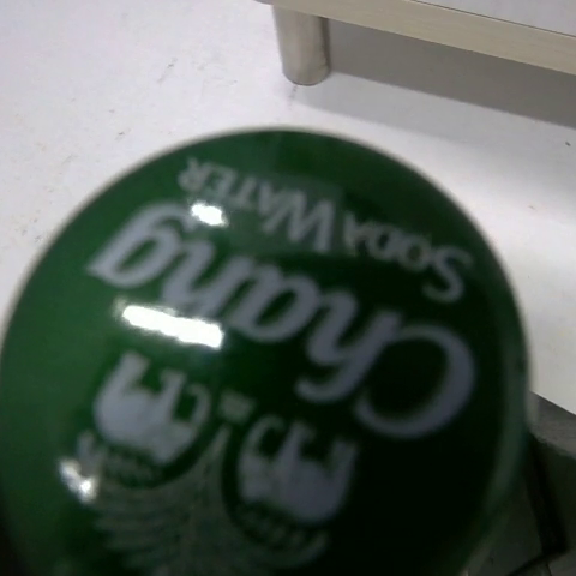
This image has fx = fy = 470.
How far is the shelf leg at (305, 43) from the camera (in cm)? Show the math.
Physical span ≈ 2.3 cm
Edges: (278, 48), (328, 39)
Span in pixels = √((328 - 278)² + (48 - 39)²) = 51 px
Depth = focal length × physical span / span in pixels = 470 × 2.3 / 51 = 21.2 cm
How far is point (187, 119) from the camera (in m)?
0.222
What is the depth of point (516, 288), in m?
0.198
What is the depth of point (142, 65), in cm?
23.1
